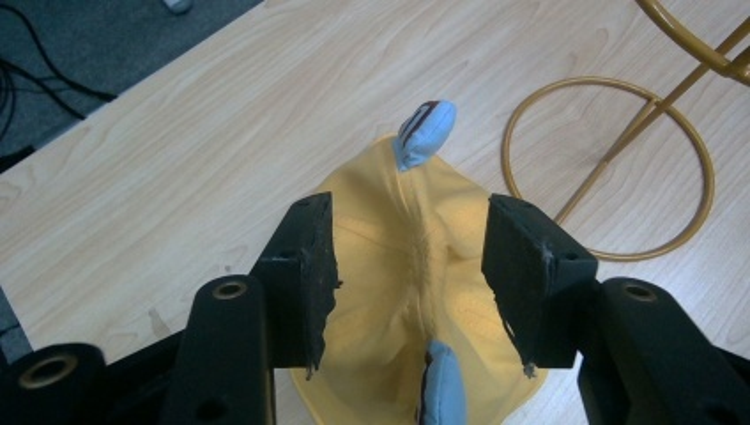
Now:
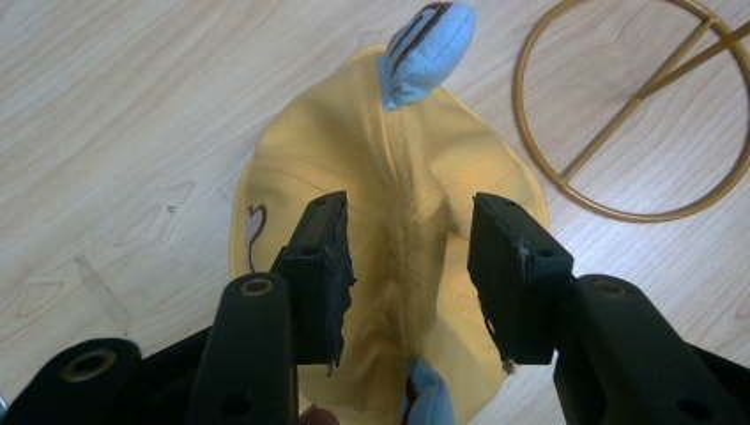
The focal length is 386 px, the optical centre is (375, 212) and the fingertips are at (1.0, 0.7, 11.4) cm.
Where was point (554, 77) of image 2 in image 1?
[534, 149]
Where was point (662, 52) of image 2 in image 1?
[619, 125]
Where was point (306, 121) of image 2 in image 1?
[343, 184]
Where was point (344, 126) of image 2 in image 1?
[370, 186]
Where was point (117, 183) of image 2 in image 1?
[186, 249]
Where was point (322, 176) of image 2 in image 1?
[356, 223]
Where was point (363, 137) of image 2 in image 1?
[385, 191]
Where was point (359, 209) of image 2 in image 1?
[384, 245]
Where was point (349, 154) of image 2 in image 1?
[376, 204]
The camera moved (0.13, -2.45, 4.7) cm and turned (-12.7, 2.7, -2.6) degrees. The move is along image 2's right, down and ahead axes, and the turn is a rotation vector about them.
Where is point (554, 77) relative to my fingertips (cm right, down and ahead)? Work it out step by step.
In image 1: (534, 149)
Lens distortion: small
With the camera's turn undone = (534, 149) rotated by (12.7, -2.7, 2.6) degrees = (527, 66)
Disparity in x = 527 − 554 = -27 px
Pixels from centre = 527 − 375 = 152 px
Depth = (focal length × move right − pixels from centre × move ahead) / disparity = (386 × 0.13 − 152 × 4.7) / (-27) = (50.18 − 714.4) / (-27) = -664.22 / (-27) = 24.6 cm
Right of the camera = (x − centre x) × depth / focal length = (554 − 375) × 24.6 / 386 = 11.4 cm
Down from the camera = (y − centre y) × depth / focal length = (77 − 212) × 24.6 / 386 = -8.6 cm
Offset = (right, down, depth) − fingertips = (11.4, -8.6, 24.6) − (1.0, 0.7, 11.4) = (10.4, -9.3, 13.2) cm
Between the fingers? no
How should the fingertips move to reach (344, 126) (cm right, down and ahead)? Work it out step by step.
In image 1: (370, 186)
Lens distortion: small
With the camera's turn undone = (370, 186) rotated by (12.7, -2.7, 2.6) degrees = (354, 97)
Disparity in y = 97 − 126 = -29 px
Pixels from centre = 97 − 212 = -115 px
Depth = (focal length × move down − pixels from centre × move ahead) / disparity = (386 × (-2.45) − (-115) × 4.7) / (-29) = (-945.7 − (-540.5)) / (-29) = -405.2 / (-29) = 14.0 cm
Right of the camera = (x − centre x) × depth / focal length = (344 − 375) × 14.0 / 386 = -1.1 cm
Down from the camera = (y − centre y) × depth / focal length = (126 − 212) × 14.0 / 386 = -3.1 cm
Offset = (right, down, depth) − fingertips = (-1.1, -3.1, 14.0) − (1.0, 0.7, 11.4) = (-2.1, -3.8, 2.6) cm
Between the fingers? no
